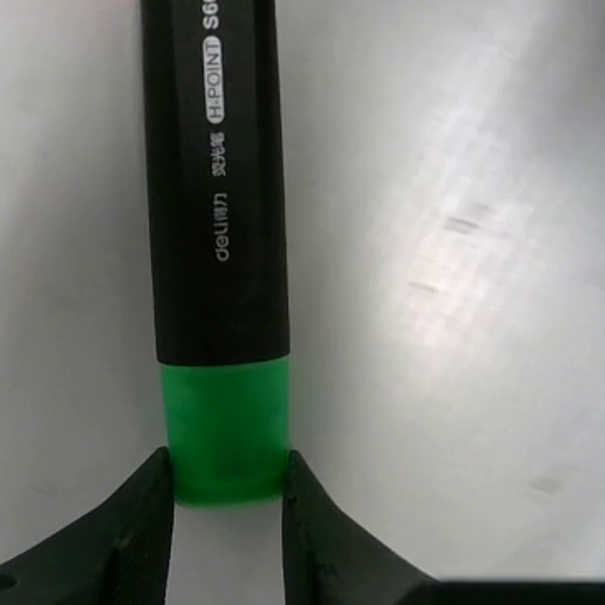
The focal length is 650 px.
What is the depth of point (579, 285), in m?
0.133
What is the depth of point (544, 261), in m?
0.132
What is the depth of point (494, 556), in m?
0.152
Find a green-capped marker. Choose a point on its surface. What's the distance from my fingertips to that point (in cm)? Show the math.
Where the fingertips would meet: at (228, 463), depth ≈ 14.9 cm
Green-capped marker: at (212, 100), depth ≈ 11.4 cm
Forward = object depth - fingertip depth = 11.4 - 14.9 = -3.5 cm
Right of the fingertips ≈ -0.1 cm
Down from the fingertips ≈ -6.8 cm
Distance = sqrt(forward^2 + right^2 + down^2) = sqrt((-3.5)^2 + (-0.1)^2 + (-6.8)^2) = 7.6 cm
